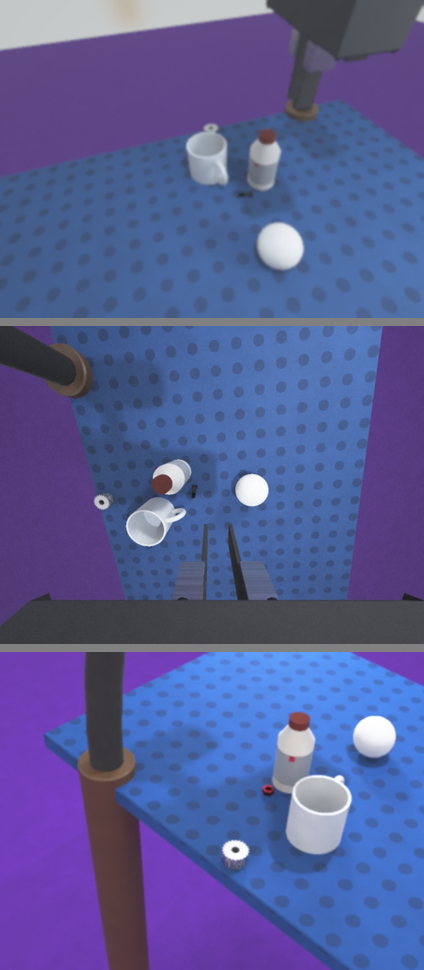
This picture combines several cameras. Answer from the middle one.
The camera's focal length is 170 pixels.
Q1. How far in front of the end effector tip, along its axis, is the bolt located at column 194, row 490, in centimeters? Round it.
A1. The bolt located at column 194, row 490 is 23 cm ahead.

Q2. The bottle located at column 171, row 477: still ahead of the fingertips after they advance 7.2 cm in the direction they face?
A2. yep

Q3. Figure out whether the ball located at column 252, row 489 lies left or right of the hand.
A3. Confirmed: right.

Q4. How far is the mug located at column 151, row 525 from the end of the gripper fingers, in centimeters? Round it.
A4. 31 cm in a straight line.

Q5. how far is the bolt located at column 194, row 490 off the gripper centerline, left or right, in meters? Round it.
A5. 0.04 m left or so.

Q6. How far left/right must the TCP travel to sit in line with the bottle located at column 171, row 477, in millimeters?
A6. About 71 mm left, I think.

